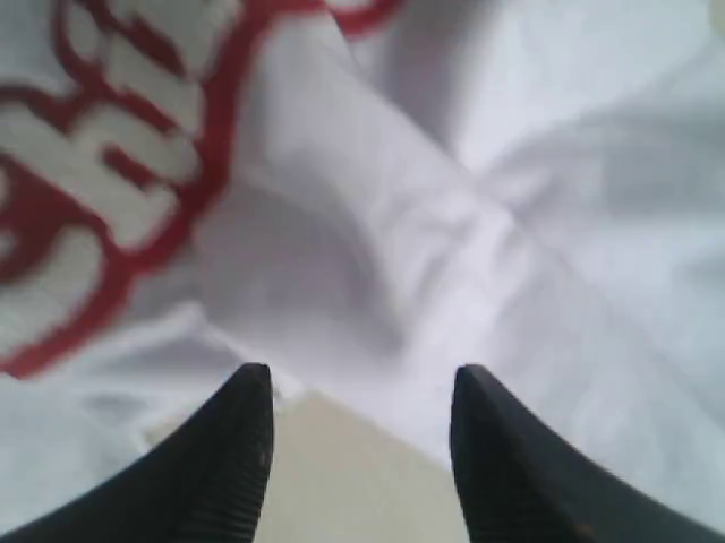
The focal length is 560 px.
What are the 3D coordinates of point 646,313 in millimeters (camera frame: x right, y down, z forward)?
(111, 25, 218)

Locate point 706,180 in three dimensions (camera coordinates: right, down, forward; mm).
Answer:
(136, -27, 222)

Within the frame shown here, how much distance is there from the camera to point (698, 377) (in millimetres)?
220

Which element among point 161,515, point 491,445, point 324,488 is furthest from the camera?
point 324,488

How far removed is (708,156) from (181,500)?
0.23 meters

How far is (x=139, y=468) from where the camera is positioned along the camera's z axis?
0.08 metres

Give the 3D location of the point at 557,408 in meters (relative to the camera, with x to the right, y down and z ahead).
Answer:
(0.074, 0.060, 0.212)

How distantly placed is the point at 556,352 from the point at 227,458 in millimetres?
158

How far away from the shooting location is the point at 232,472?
8.7 cm

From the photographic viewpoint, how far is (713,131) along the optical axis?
22.2 centimetres

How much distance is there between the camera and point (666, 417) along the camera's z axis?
0.22 metres

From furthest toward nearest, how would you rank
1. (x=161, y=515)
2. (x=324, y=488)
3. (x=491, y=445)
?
(x=324, y=488) > (x=491, y=445) > (x=161, y=515)

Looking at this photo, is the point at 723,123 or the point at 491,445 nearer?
the point at 491,445

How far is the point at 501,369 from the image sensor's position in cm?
20.3

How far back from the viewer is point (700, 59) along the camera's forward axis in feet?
0.73

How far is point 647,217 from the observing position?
0.719 ft

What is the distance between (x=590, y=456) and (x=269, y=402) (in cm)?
15.6

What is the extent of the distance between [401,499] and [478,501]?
0.12 m

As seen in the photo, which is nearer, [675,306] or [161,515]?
[161,515]

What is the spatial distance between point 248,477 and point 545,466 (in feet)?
0.16

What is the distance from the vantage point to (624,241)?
21.8cm

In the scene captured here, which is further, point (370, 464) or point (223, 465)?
point (370, 464)

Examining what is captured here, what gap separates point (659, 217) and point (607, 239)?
0.075 feet
